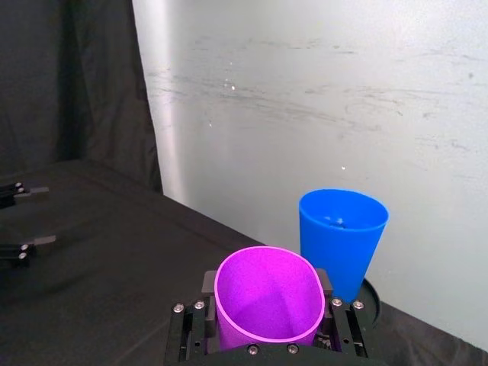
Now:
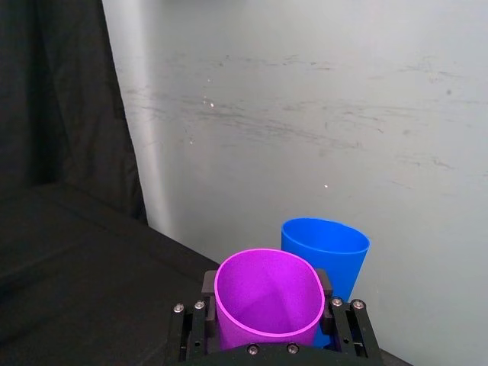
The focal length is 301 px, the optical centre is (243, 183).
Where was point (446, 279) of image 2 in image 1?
[458, 259]
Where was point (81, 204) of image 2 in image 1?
[108, 179]
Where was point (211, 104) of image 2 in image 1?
[232, 87]
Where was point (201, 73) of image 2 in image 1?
[224, 56]
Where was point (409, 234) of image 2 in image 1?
[424, 215]
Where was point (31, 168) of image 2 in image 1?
[59, 144]
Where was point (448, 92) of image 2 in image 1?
[470, 76]
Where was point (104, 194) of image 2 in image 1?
[125, 173]
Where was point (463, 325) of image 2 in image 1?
[472, 304]
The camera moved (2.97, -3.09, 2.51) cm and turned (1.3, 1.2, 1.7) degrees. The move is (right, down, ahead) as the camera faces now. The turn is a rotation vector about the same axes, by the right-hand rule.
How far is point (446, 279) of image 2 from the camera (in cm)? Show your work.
In image 1: (458, 259)
Lens distortion: small
With the camera's turn undone = (458, 259) rotated by (-1.3, -1.2, -1.7) degrees = (452, 259)
Disparity in y = 259 - 279 = -20 px
Pixels from centre = 259 - 183 = 76 px
Depth = (focal length × move down - pixels from centre × move ahead) / disparity = (301 × (-3.09) - 76 × 2.51) / (-20) = (-930.09 - 190.76) / (-20) = -1120.85 / (-20) = 56.0 cm
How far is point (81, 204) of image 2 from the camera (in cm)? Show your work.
In image 1: (108, 179)
Lens distortion: small
With the camera's turn undone = (108, 179) rotated by (-1.3, -1.2, -1.7) degrees = (100, 190)
Disparity in x = 100 - 81 = 19 px
Pixels from centre = 100 - 243 = -143 px
Depth = (focal length × move right - pixels from centre × move ahead) / disparity = (301 × 2.97 - (-143) × 2.51) / 19 = (893.97 - (-358.93)) / 19 = 1252.9 / 19 = 65.9 cm
